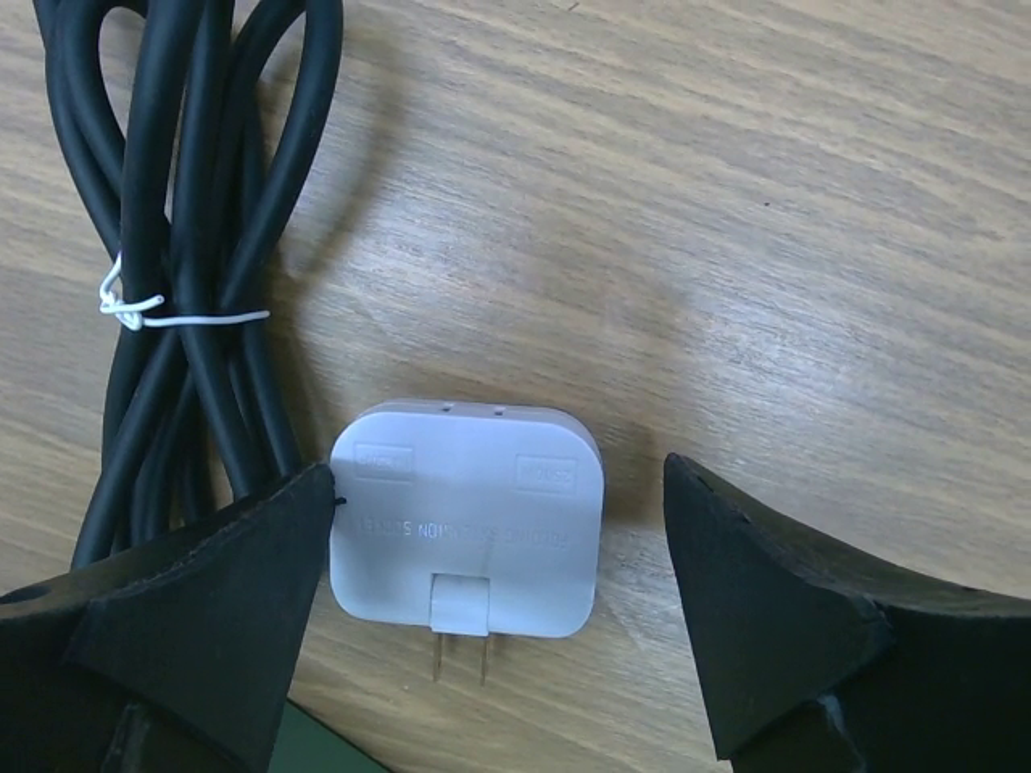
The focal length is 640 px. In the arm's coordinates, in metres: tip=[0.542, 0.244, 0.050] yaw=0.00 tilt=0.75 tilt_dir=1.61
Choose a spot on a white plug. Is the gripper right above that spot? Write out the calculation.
White plug: pixel (467, 535)
Where the gripper would land: (496, 473)
Offset right in the image ≈ -0.006 m
Offset up in the image ≈ -0.013 m
Image right, in the arm's axes = (cos(yaw), sin(yaw)) = (cos(0.00), sin(0.00)) = (1.000, 0.000)
Image up, in the arm's axes = (-sin(yaw), cos(yaw)) = (0.000, 1.000)
Move = offset right · image right + offset up · image up = -0.006 · (1.000, 0.000) + (-0.013) · (0.000, 1.000) = (-0.006, -0.013) m
Target = tip + move = (0.542, 0.244) + (-0.006, -0.013) = (0.536, 0.231) m
Length of the move = √((-0.006)² + (-0.013)²) = 0.014 m
Lined up (within 0.02 m)? 0.014 < 0.02, so yes
